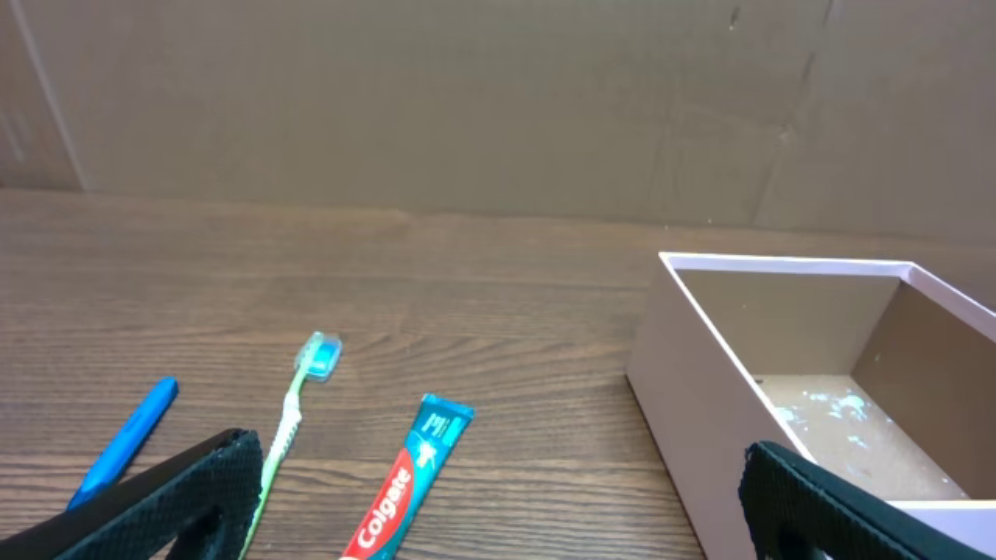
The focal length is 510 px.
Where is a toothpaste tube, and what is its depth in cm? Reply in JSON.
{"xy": [444, 417], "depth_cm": 31.5}
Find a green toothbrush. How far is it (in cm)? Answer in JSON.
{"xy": [319, 352], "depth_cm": 35.8}
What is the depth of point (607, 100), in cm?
55.4
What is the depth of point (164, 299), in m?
0.42
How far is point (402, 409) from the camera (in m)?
0.33
